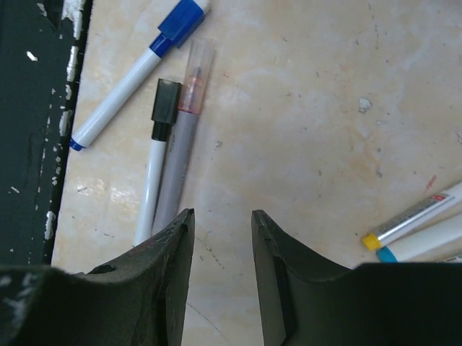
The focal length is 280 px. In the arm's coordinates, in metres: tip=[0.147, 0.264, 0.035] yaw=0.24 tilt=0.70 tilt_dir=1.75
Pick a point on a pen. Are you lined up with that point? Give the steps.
Pen: pixel (201, 55)
Going straight down, the gripper lands at: (221, 200)
Offset right in the image ≈ -0.012 m
Offset up in the image ≈ 0.084 m
Image right, in the arm's axes = (cos(yaw), sin(yaw)) = (cos(0.24), sin(0.24)) = (0.971, 0.238)
Image up, in the arm's axes = (-sin(yaw), cos(yaw)) = (-0.238, 0.971)
Move = offset right × image right + offset up × image up = -0.012 × (0.971, 0.238) + 0.084 × (-0.238, 0.971) = (-0.032, 0.079) m
Goal = tip + move = (0.147, 0.264) + (-0.032, 0.079) = (0.115, 0.343) m
Distance to move = √((-0.032)² + 0.079²) = 0.085 m
Lined up (within 0.02 m)? 0.085 ≥ 0.02, so no
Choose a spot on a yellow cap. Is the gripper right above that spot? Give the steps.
Yellow cap: pixel (369, 241)
Going straight down, the gripper lands at: (221, 200)
Offset right in the image ≈ 0.092 m
Offset up in the image ≈ -0.024 m
Image right, in the arm's axes = (cos(yaw), sin(yaw)) = (cos(0.24), sin(0.24)) = (0.971, 0.238)
Image up, in the arm's axes = (-sin(yaw), cos(yaw)) = (-0.238, 0.971)
Move = offset right × image right + offset up × image up = 0.092 × (0.971, 0.238) + (-0.024) × (-0.238, 0.971) = (0.095, -0.001) m
Goal = tip + move = (0.147, 0.264) + (0.095, -0.001) = (0.242, 0.263) m
Distance to move = √(0.095² + (-0.001)²) = 0.095 m
Lined up (within 0.02 m)? 0.095 ≥ 0.02, so no
